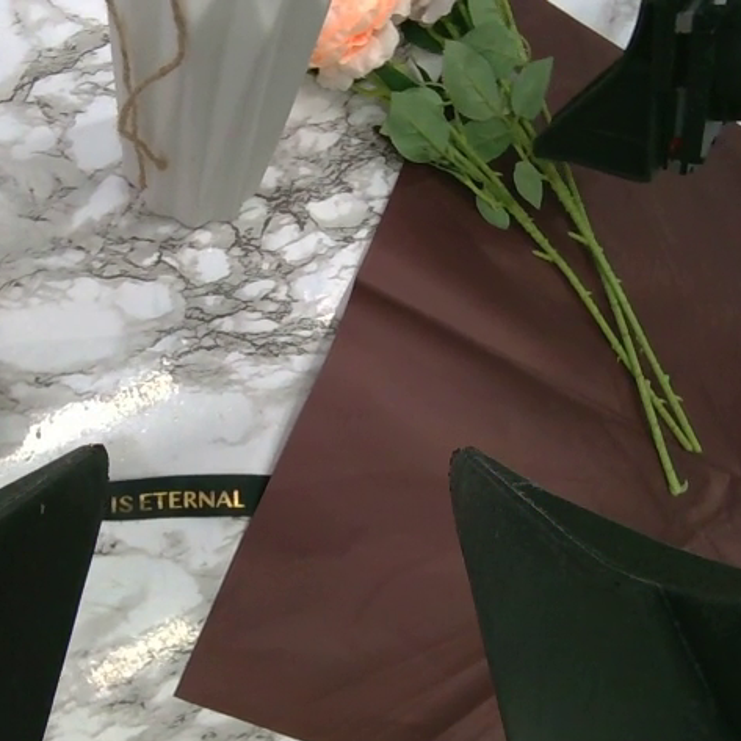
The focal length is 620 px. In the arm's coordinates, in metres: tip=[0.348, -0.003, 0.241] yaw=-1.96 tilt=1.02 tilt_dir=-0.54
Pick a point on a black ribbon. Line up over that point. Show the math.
Black ribbon: pixel (169, 497)
Where the gripper would land: (205, 461)
Gap right in the image ≈ -0.020 m
Gap up in the image ≈ -0.021 m
Image right, in the arm's axes = (cos(yaw), sin(yaw)) = (cos(-1.96), sin(-1.96)) = (-0.379, -0.925)
Image up, in the arm's axes = (-sin(yaw), cos(yaw)) = (0.925, -0.379)
Move = gap right × image right + gap up × image up = -0.020 × (-0.379, -0.925) + (-0.021) × (0.925, -0.379) = (-0.012, 0.026) m
Target = tip + move = (0.348, -0.003) + (-0.012, 0.026) = (0.336, 0.023) m
Distance to move = √((-0.012)² + 0.026²) = 0.029 m
Already lined up (within 0.02 m)? 0.029 ≥ 0.02, so no
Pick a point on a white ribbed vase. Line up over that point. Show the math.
White ribbed vase: pixel (212, 118)
Where the gripper would land: (205, 461)
Gap right in the image ≈ -0.010 m
Gap up in the image ≈ 0.133 m
Image right, in the arm's axes = (cos(yaw), sin(yaw)) = (cos(-1.96), sin(-1.96)) = (-0.379, -0.925)
Image up, in the arm's axes = (-sin(yaw), cos(yaw)) = (0.925, -0.379)
Move = gap right × image right + gap up × image up = -0.010 × (-0.379, -0.925) + 0.133 × (0.925, -0.379) = (0.127, -0.041) m
Target = tip + move = (0.348, -0.003) + (0.127, -0.041) = (0.475, -0.044) m
Distance to move = √(0.127² + (-0.041)²) = 0.133 m
Already lined up (within 0.02 m)? 0.133 ≥ 0.02, so no
